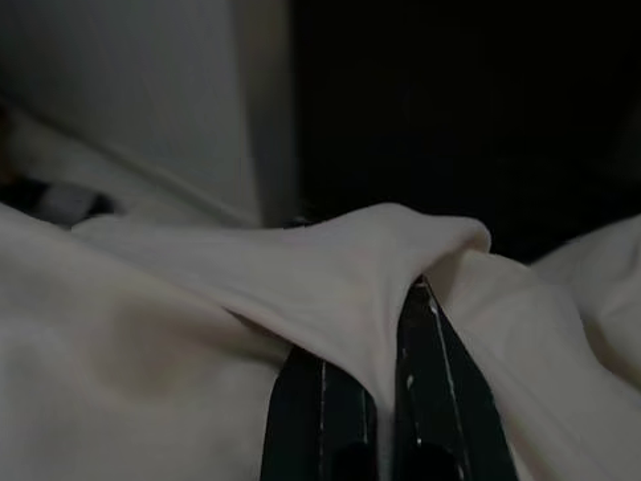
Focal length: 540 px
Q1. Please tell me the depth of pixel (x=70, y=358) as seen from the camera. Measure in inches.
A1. 3.6 in.

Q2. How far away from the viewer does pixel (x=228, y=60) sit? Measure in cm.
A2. 88.5 cm.

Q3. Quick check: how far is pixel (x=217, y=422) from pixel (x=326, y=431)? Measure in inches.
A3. 1.0 in.

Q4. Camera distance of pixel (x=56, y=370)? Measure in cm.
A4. 8.8 cm.

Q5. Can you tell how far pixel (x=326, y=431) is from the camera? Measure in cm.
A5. 6.9 cm.

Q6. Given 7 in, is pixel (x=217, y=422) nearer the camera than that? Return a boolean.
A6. True

